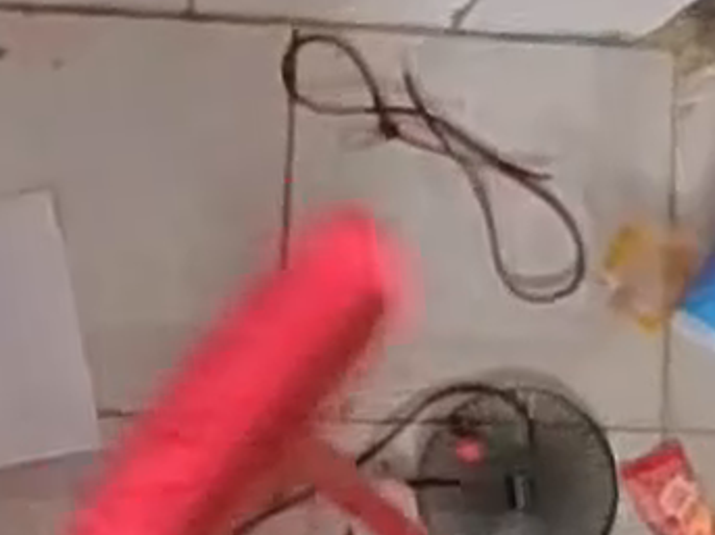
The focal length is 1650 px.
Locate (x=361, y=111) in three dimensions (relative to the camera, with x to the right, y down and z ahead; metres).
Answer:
(0.003, -0.118, 1.252)

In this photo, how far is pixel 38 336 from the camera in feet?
3.998

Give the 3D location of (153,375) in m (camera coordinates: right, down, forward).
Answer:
(-0.152, 0.081, 1.233)

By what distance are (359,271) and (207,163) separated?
140 mm

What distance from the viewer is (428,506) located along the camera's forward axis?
125.5cm

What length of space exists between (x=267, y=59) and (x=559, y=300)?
28.7 centimetres

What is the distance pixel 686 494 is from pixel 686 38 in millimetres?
355

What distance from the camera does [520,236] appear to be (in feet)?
4.144

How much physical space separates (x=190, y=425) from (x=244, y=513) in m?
0.077

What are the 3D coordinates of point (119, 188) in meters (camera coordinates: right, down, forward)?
(-0.175, -0.058, 1.229)

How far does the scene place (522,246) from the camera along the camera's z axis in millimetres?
1262

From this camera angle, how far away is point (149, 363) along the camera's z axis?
1233 millimetres

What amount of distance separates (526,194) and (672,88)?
146 mm

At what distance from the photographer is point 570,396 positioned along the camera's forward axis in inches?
49.52

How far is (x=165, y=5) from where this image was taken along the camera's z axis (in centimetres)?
120.9

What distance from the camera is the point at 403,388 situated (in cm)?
125.5

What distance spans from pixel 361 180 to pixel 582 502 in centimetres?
30.0

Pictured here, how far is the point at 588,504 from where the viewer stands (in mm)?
1260
